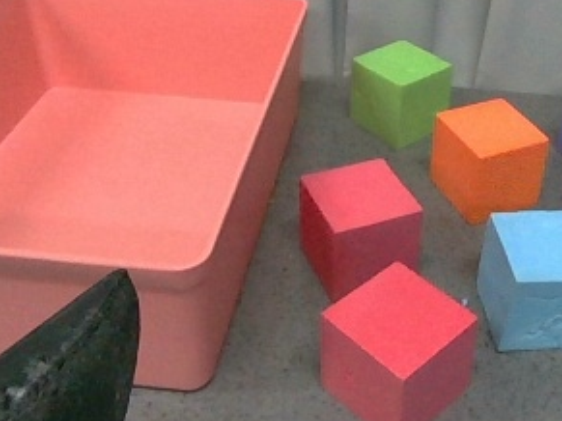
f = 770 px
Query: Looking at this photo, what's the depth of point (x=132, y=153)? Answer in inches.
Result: 24.8in
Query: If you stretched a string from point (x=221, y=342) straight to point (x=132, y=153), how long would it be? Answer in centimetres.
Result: 23.0cm
